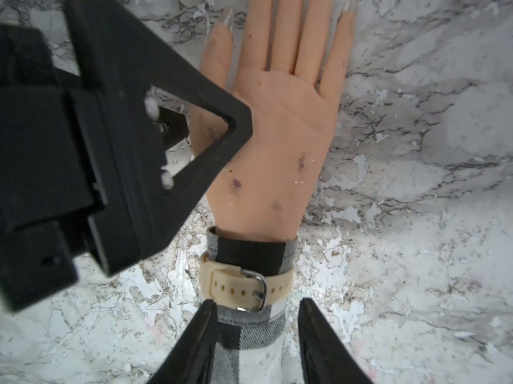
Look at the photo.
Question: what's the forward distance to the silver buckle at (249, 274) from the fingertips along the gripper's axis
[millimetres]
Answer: 20 mm.

